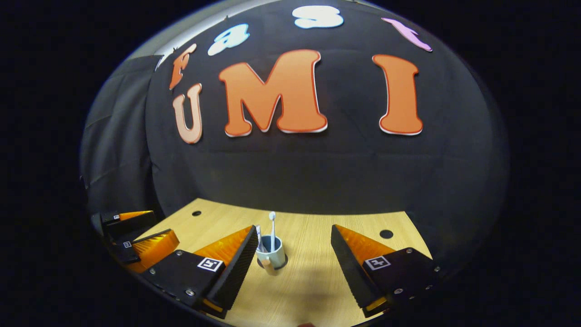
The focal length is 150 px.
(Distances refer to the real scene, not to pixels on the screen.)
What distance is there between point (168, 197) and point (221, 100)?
844mm

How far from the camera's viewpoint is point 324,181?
0.481 metres

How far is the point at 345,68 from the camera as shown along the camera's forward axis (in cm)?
28.9

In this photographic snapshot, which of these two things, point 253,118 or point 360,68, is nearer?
point 360,68

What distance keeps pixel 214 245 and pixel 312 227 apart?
0.467m

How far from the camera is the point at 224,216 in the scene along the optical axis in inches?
23.25

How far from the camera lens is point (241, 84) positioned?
0.374 metres

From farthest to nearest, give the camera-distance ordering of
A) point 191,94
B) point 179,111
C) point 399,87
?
point 179,111, point 191,94, point 399,87

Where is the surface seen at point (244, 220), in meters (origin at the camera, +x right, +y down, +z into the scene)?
(-0.200, 0.252, 0.568)

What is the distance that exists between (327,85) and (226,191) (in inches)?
25.18

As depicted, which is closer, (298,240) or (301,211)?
(298,240)

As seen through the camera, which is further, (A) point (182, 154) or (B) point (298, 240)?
(A) point (182, 154)

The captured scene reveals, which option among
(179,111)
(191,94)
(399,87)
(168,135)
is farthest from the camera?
(168,135)

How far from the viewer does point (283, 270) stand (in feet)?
1.037

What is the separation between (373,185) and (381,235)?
0.690 ft

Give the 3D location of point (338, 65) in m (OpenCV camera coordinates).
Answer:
(0.131, -0.321, 0.288)

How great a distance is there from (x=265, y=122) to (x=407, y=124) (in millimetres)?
439

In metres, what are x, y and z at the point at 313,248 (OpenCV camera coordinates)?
(0.070, 0.287, 0.395)

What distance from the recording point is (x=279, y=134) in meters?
0.434

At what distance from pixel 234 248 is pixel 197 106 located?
1.978 feet

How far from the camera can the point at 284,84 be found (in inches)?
13.87

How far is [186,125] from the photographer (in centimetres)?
51.1

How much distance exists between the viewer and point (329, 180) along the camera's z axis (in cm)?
47.6
